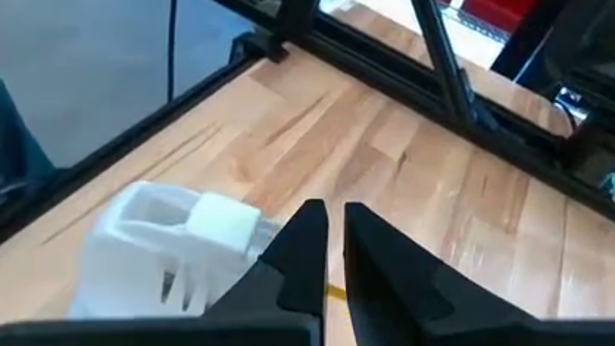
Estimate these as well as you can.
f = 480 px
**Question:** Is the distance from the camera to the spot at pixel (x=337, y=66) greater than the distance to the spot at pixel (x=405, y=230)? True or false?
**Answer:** True.

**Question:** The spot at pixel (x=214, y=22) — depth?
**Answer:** 2.00 meters, roughly.

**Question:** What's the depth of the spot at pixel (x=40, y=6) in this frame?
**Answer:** Looks like 1.79 meters.

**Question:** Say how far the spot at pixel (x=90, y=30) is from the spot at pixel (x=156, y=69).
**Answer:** Estimated: 0.33 meters.

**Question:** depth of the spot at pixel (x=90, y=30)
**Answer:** About 1.78 meters.

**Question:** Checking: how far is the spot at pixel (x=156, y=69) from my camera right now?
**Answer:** It's about 1.72 meters away.

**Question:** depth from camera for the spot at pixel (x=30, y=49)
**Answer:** I'd say 1.62 meters.

